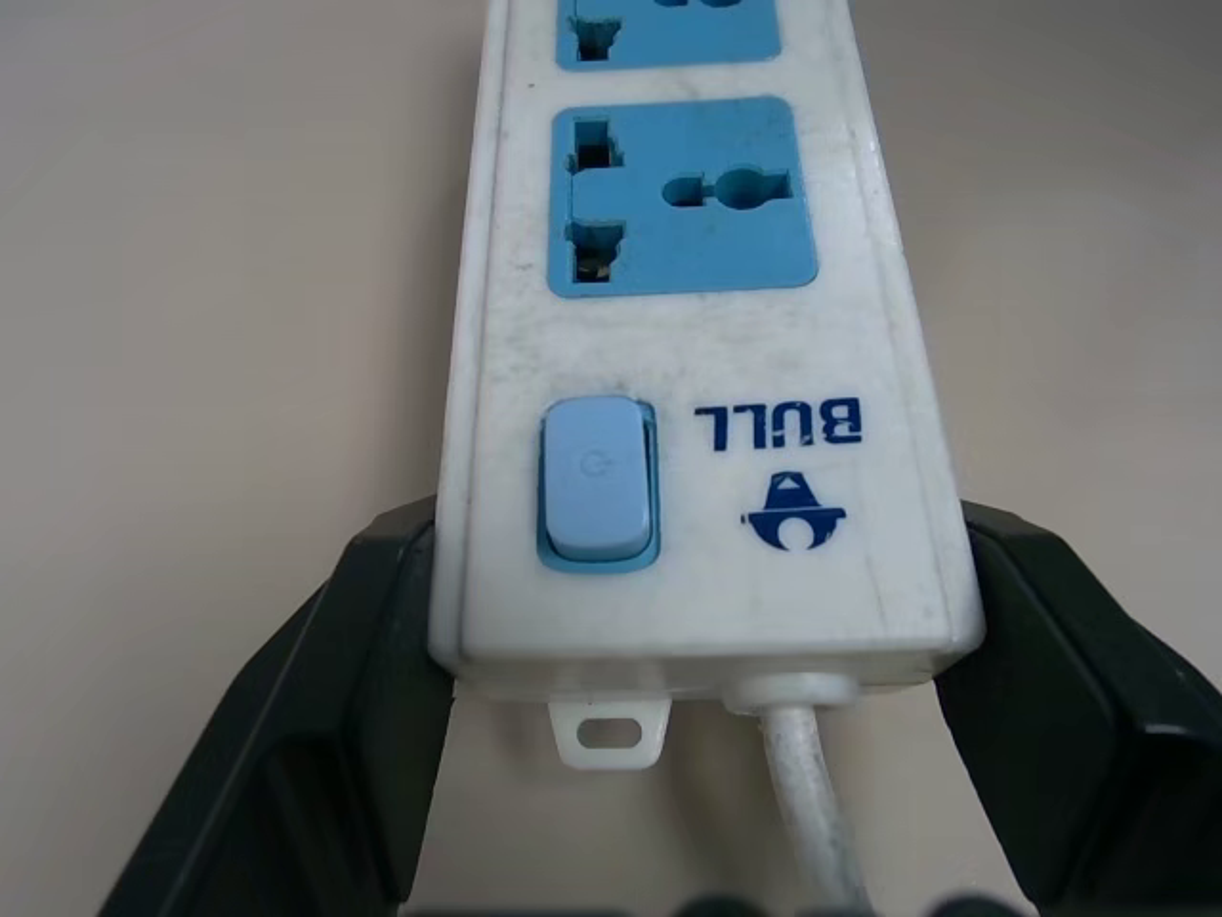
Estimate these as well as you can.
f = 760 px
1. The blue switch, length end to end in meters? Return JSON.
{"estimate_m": 0.018}
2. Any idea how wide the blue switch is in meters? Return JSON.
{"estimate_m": 0.012}
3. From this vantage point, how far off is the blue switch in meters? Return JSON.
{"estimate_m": 0.078}
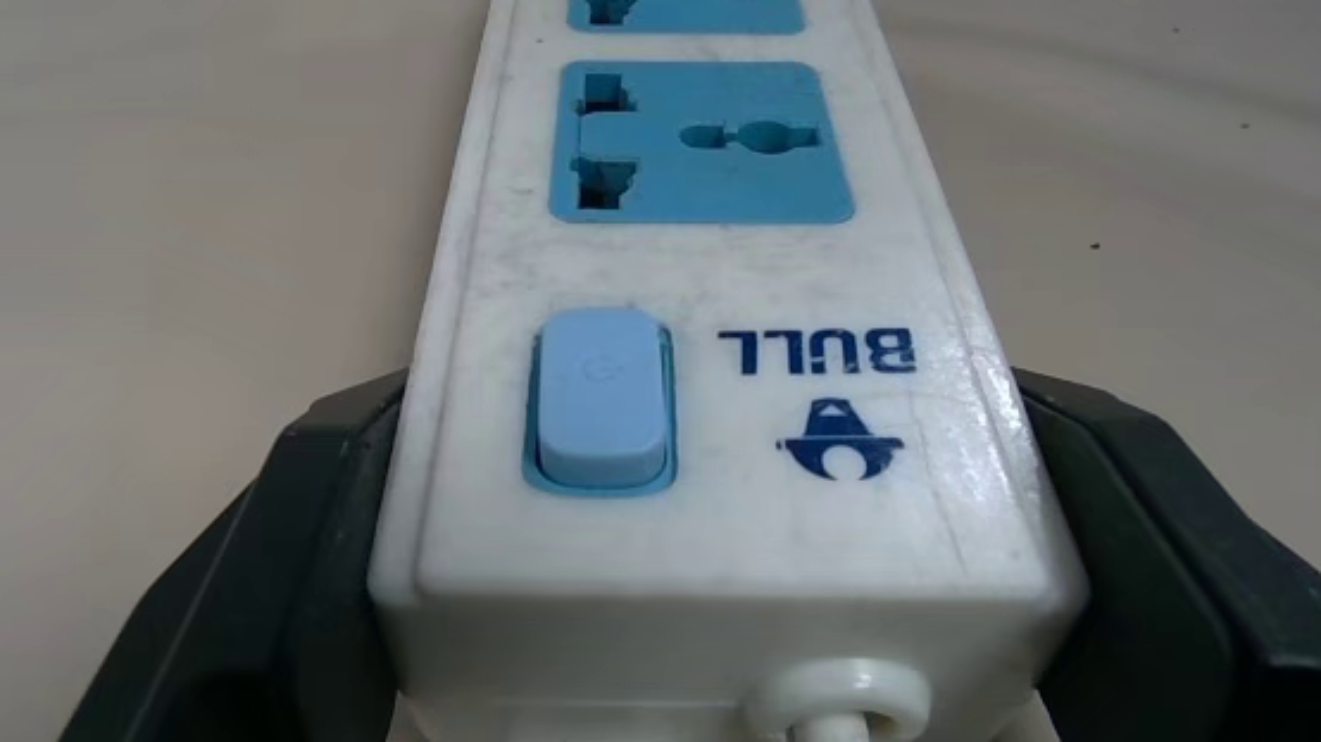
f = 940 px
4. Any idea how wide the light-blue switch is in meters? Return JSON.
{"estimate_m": 0.011}
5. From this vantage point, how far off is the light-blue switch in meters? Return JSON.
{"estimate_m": 0.078}
